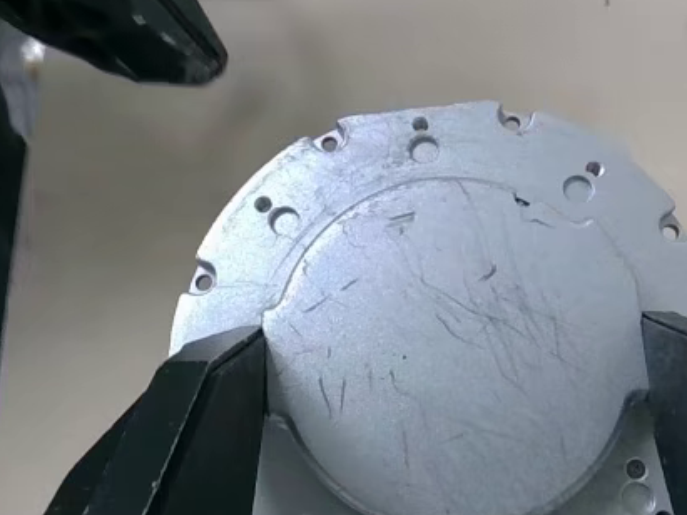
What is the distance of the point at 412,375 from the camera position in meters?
0.095

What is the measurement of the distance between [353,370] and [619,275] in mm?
42

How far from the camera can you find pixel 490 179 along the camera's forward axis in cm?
10.4

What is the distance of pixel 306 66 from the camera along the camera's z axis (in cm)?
22.4

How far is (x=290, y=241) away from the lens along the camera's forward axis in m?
0.105

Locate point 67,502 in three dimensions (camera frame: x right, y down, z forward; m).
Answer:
(-0.026, 0.023, 0.063)

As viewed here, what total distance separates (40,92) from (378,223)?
19.3 centimetres

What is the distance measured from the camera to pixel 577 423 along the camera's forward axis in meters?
0.091

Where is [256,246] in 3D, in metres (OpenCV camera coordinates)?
(-0.014, -0.002, 0.106)

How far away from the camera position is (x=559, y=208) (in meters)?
0.102

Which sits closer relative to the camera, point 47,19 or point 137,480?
point 137,480

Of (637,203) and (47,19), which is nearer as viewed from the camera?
(637,203)

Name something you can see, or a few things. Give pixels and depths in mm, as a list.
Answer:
- lid (442, 370): 94 mm

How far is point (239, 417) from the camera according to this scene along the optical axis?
85 millimetres

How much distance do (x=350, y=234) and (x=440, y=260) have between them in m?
0.014

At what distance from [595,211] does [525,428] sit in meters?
0.036

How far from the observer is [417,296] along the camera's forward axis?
0.098 m

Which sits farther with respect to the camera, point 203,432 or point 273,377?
point 273,377
